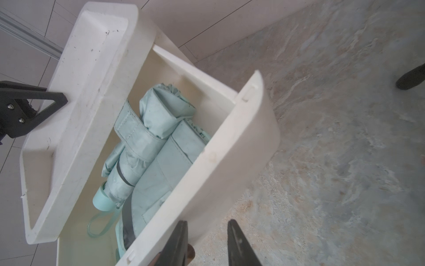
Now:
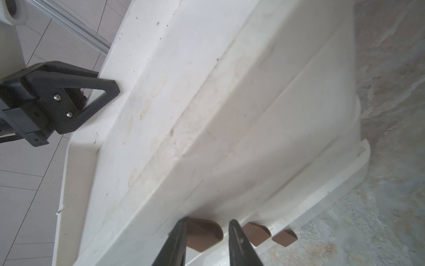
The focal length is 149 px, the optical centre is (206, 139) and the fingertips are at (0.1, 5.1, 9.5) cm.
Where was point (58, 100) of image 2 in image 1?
[11, 108]
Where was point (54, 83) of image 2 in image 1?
[8, 95]
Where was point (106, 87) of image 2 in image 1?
[55, 98]
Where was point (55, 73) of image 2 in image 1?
[8, 88]
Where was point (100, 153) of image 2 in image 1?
[55, 155]
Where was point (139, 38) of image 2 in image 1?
[78, 60]
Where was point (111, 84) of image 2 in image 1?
[59, 95]
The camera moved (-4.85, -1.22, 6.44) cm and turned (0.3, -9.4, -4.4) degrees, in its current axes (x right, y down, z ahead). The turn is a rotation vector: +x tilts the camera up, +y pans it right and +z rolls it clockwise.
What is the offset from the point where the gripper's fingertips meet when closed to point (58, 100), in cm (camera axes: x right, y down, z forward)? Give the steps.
Same point in image 1: (11, 108)
Lens distortion: small
With the camera's turn undone = (11, 108) rotated by (-0.3, 9.4, 4.4) degrees = (68, 102)
Parallax in x = 68 - 58 = 10 px
Pixels from centre = 68 - 206 = -138 px
Depth = (focal length * move right - pixels from centre * move ahead) / parallax = (149 * (-4.85) - (-138) * 6.44) / 10 = (-722.65 - (-888.72)) / 10 = 166.07 / 10 = 16.6 cm
Right of the camera: about -16.6 cm
Down from the camera: about -4.2 cm
Offset = (right, down, depth) - fingertips = (-16.6, -4.2, 16.6) - (0.1, 5.1, 9.5) = (-16.7, -9.3, 7.1) cm
Between the fingers? no
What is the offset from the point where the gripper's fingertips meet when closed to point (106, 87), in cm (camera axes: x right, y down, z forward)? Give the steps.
Same point in image 1: (55, 98)
Lens distortion: small
With the camera's turn undone = (55, 98) rotated by (-0.3, 9.4, 4.4) degrees = (101, 95)
Parallax in y = 95 - 87 = 8 px, too small to triangulate
Estimated depth: about 19.4 cm
Right of the camera: about -13.1 cm
Down from the camera: about -6.4 cm
Offset = (right, down, depth) - fingertips = (-13.1, -6.4, 19.4) - (0.1, 5.1, 9.5) = (-13.2, -11.5, 9.9) cm
Between the fingers? no
